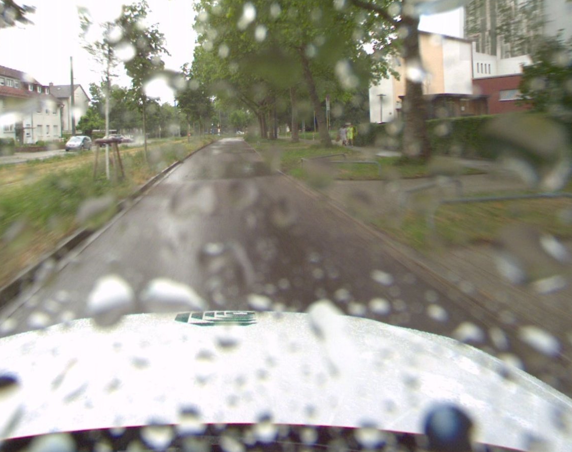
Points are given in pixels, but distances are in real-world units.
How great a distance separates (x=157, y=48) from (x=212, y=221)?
12.9 m

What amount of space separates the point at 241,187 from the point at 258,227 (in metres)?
5.82

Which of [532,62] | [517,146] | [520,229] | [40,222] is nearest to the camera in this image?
[520,229]

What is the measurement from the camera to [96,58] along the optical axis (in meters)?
12.1

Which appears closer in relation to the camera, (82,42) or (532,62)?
(82,42)

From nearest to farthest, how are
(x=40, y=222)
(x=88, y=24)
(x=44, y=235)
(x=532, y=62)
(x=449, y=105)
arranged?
(x=44, y=235) → (x=40, y=222) → (x=88, y=24) → (x=532, y=62) → (x=449, y=105)

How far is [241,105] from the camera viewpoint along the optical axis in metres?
71.4

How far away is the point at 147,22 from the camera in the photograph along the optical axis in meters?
17.5

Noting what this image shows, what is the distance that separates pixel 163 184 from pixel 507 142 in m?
11.4

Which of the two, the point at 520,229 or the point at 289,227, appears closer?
the point at 520,229

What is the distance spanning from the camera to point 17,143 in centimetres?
4566

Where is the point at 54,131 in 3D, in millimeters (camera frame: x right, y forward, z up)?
(-32365, 63495, 12495)

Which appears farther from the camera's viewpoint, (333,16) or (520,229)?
(333,16)

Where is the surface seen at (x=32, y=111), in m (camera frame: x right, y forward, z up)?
(-31.70, 55.80, 13.54)

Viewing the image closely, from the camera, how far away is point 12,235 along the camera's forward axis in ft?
20.9

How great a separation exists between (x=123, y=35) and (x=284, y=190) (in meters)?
6.12

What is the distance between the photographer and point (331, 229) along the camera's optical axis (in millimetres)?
7676

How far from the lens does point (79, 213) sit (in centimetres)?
795

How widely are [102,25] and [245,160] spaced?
43.0 ft

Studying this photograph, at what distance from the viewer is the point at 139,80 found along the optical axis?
18870 millimetres

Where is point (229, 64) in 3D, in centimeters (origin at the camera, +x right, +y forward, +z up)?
(-324, 2682, 901)

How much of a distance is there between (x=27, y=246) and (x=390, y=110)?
2990 inches

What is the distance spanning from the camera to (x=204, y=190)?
12707 millimetres
